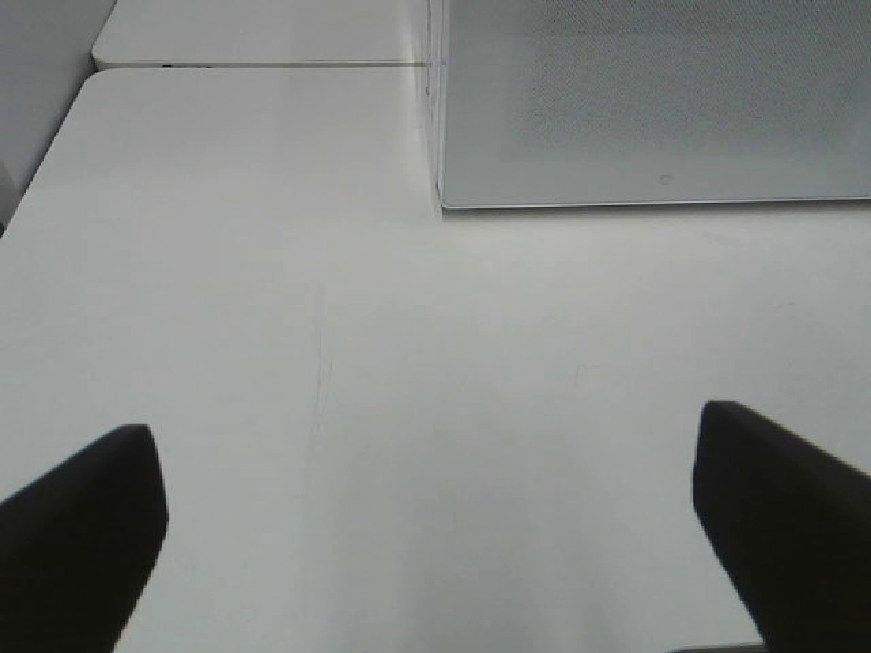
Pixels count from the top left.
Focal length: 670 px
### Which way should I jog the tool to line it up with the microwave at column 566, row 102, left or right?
Right

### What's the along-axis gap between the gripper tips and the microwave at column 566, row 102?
390 mm

